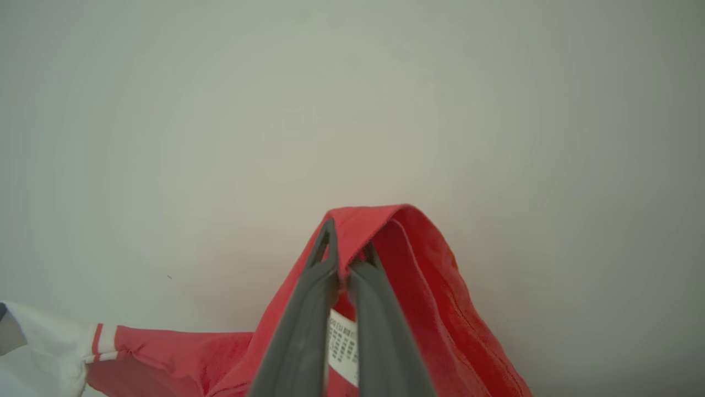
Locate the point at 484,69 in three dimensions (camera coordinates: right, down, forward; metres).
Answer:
(0.097, -0.112, 0.197)

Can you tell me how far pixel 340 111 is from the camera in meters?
0.249

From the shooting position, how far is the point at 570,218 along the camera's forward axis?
0.229 m

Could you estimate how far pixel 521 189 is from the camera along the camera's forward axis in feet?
0.748

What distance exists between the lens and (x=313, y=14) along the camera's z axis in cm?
21.0

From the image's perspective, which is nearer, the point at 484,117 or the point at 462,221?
the point at 484,117

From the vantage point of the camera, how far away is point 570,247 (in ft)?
0.800

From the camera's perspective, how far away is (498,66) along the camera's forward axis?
0.639ft

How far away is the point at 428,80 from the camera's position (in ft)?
0.682

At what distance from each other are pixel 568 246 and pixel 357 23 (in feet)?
0.864

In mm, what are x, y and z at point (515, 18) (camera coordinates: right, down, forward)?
(112, -139, 180)

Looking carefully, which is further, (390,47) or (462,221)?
(462,221)

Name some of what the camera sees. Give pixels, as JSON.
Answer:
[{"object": "garment", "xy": [435, 287]}, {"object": "white care label", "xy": [341, 344]}]

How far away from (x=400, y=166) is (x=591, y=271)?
21.1 cm

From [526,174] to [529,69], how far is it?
0.259 feet

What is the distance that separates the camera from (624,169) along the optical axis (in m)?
0.204

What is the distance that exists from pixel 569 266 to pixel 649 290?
7.6 cm

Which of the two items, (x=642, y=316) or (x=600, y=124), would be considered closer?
(x=600, y=124)
